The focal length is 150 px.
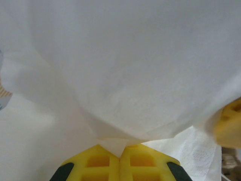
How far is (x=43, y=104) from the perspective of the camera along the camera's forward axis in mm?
95

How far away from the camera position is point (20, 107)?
9.8 cm

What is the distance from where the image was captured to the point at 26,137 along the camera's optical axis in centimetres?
9.7

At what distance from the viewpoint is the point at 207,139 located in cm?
8.7

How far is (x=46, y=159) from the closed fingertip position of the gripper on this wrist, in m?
0.05

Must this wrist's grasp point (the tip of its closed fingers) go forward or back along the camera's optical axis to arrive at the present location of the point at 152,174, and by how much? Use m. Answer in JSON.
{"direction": "back", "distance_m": 0.035}

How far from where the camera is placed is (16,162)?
93 millimetres

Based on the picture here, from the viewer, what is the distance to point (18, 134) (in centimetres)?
9.6

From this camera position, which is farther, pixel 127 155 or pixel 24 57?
pixel 24 57

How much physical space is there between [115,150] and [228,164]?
0.54 meters

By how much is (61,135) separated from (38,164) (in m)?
0.02

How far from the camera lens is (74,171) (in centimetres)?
5.7

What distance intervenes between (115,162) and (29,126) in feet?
0.22

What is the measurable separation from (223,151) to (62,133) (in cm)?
60.0

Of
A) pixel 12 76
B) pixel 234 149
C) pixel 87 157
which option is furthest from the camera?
pixel 234 149

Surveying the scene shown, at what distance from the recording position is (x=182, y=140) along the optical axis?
87mm

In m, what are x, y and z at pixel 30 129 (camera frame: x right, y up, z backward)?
(-0.059, -0.026, -0.098)

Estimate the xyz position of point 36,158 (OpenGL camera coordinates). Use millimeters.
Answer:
(-53, -43, -95)

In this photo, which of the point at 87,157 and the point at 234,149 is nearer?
the point at 87,157

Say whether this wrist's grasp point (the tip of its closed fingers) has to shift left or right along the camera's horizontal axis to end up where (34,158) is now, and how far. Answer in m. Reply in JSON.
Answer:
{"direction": "left", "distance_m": 0.055}

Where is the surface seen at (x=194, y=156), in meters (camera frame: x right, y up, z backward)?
(0.046, -0.039, -0.088)

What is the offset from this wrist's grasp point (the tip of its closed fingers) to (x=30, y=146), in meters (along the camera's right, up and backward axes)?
(-0.059, -0.001, -0.004)

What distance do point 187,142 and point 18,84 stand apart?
10.9 centimetres

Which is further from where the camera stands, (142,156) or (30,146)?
(30,146)

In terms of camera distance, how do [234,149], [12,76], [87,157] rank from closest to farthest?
[87,157] < [12,76] < [234,149]

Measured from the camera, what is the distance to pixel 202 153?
0.09 meters

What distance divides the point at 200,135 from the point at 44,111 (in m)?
0.10
